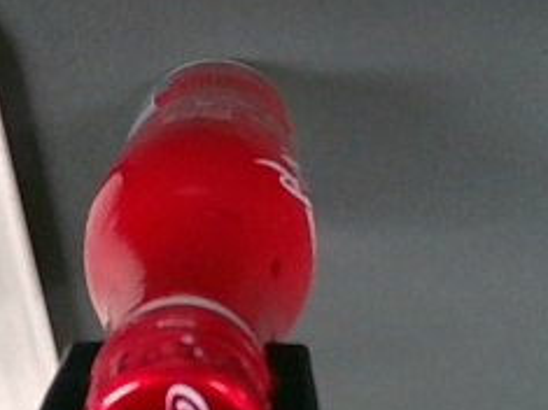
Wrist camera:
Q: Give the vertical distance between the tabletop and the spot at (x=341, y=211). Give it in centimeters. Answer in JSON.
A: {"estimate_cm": 0.0}
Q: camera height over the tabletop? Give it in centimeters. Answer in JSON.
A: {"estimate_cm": 29.1}
